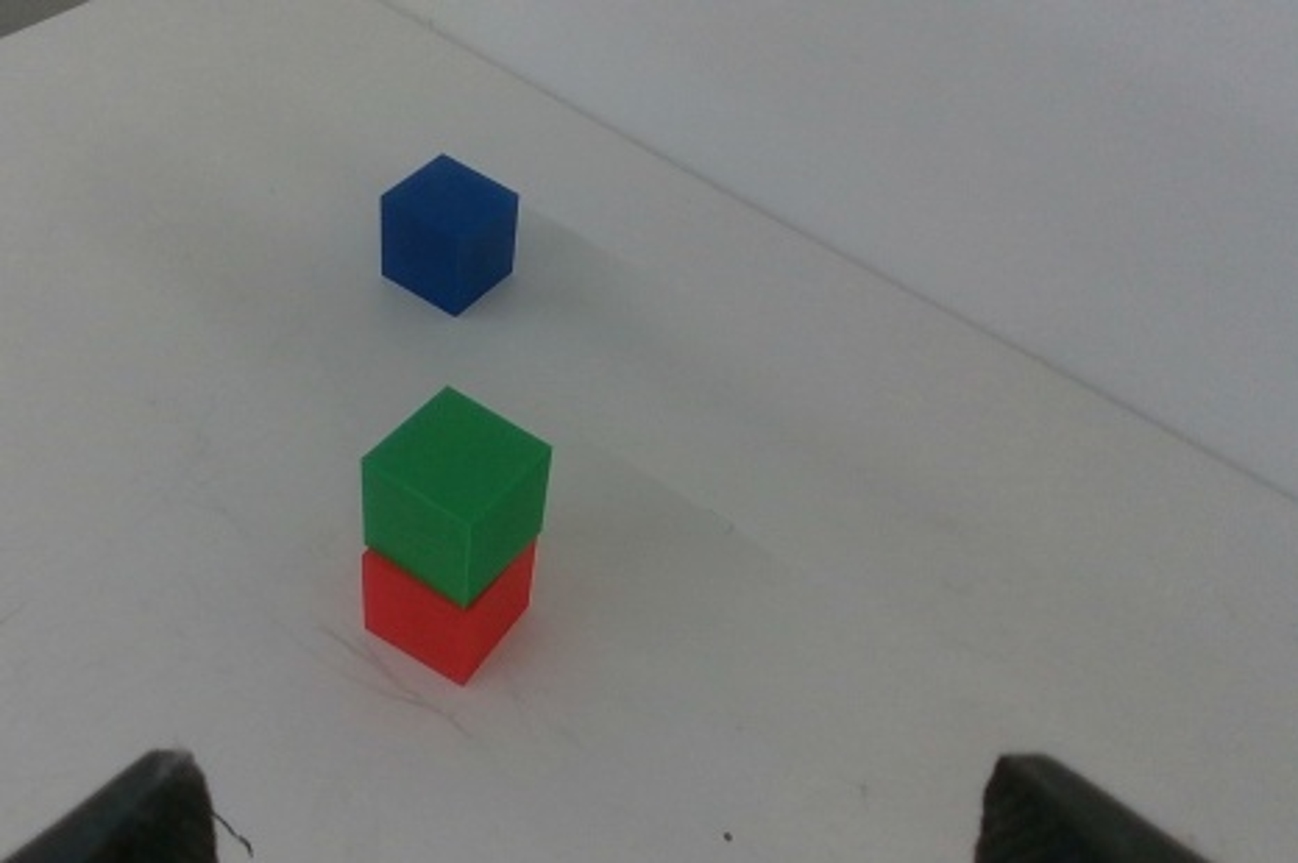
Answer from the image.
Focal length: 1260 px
Input: If the hand sits mid-frame, which side of it, left or right, has less room to spare because of the blue cube at (444, 207)?
Output: Left
Input: If the camera had to dodge the red cube at (438, 630), which way should it dodge, left or right?
Output: Right
